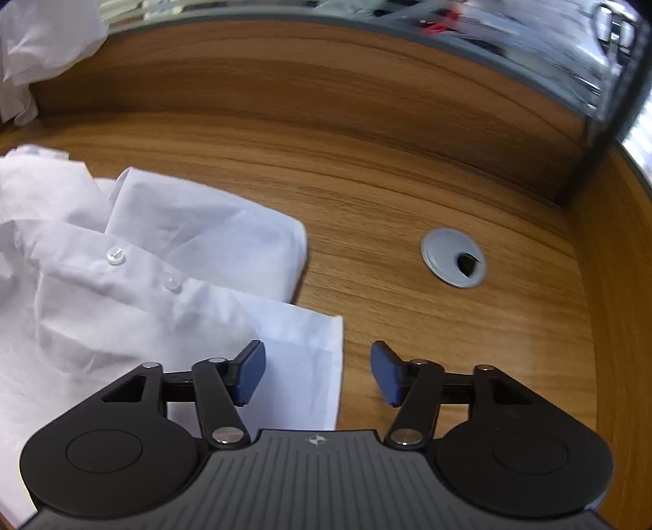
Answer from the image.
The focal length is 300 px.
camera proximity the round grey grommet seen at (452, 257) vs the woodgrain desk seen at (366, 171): The round grey grommet
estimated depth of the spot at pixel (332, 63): 0.265 m
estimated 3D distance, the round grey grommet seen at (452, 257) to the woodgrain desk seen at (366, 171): 0.117 m
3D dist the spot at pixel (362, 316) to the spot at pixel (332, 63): 0.259 m
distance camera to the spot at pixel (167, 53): 0.276 m
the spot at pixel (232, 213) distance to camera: 0.196 m
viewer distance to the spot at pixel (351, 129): 0.322 m
